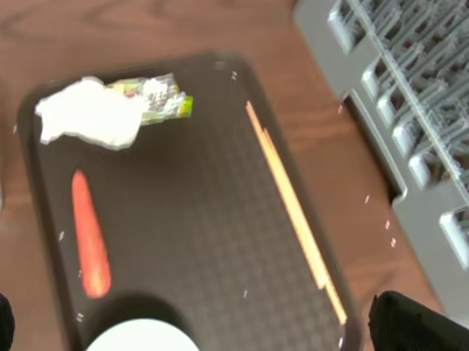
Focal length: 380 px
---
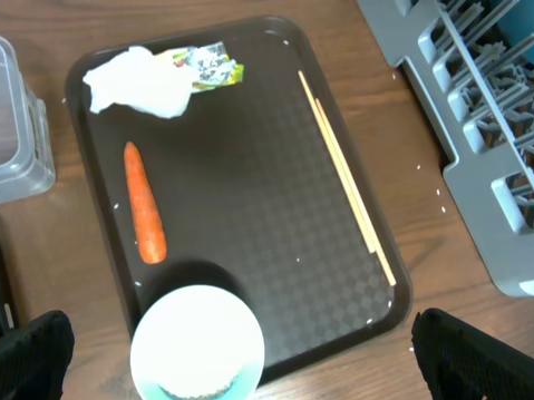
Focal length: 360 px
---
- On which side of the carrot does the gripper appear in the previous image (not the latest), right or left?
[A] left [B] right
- [B]
